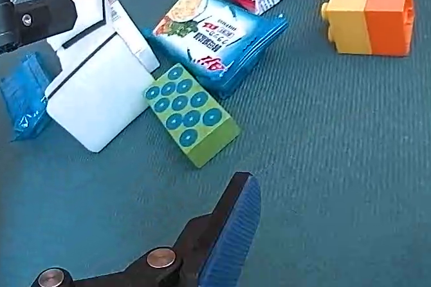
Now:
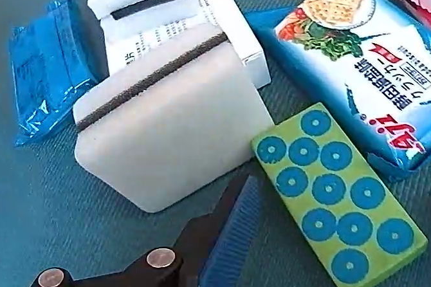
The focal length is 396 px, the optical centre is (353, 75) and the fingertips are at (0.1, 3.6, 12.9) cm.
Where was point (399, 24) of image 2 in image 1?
[219, 8]
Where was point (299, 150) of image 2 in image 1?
[166, 89]
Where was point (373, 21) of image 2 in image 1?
[205, 11]
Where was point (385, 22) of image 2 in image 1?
[212, 9]
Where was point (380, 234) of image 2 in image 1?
[204, 118]
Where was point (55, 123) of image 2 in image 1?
[36, 121]
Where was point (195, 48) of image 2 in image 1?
[102, 42]
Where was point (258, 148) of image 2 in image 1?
[146, 93]
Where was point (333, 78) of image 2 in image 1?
[181, 46]
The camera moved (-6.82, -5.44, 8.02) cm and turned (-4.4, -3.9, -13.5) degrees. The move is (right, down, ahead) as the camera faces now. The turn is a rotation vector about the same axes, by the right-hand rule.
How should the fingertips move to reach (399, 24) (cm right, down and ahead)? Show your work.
In image 1: (219, 8)
Lens distortion: small
Corrected for the turn = (219, 8) rotated by (4.4, 3.9, 13.5) degrees = (269, -48)
Shift in x = 269 - 399 = -130 px
Pixels from centre = 269 - 353 = -84 px
Depth = (focal length × move right - pixels from centre × move ahead) / shift = (396 × (-6.82) - (-84) × 8.02) / (-130) = (-2700.72 - (-673.68)) / (-130) = -2027.04 / (-130) = 15.6 cm
Right of the camera = (x - centre x) × depth / focal length = (399 - 353) × 15.6 / 396 = 1.8 cm
Down from the camera = (y - centre y) × depth / focal length = (24 - 75) × 15.6 / 396 = -2.0 cm
From the fingertips = (right, down, depth) - fingertips = (1.8, -2.0, 15.6) - (0.1, 3.6, 12.9) = (1.7, -5.6, 2.7) cm
Between the fingers? no
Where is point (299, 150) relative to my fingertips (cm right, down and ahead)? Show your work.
In image 1: (166, 89)
Lens distortion: noticeable, but triangulation still works here
Corrected for the turn = (166, 89) rotated by (4.4, 3.9, 13.5) degrees = (202, 19)
Shift in y = 19 - 150 = -131 px
Pixels from centre = 19 - 75 = -56 px
Depth = (focal length × move down - pixels from centre × move ahead) / shift = (396 × (-5.44) - (-56) × 8.02) / (-131) = (-2154.24 - (-449.12)) / (-131) = -1705.12 / (-131) = 13.0 cm
Right of the camera = (x - centre x) × depth / focal length = (299 - 353) × 13.0 / 396 = -1.8 cm
Down from the camera = (y - centre y) × depth / focal length = (150 - 75) × 13.0 / 396 = 2.5 cm
From the fingertips = (right, down, depth) - fingertips = (-1.8, 2.5, 13.0) - (0.1, 3.6, 12.9) = (-1.9, -1.1, 0.1) cm
Between the fingers? maybe
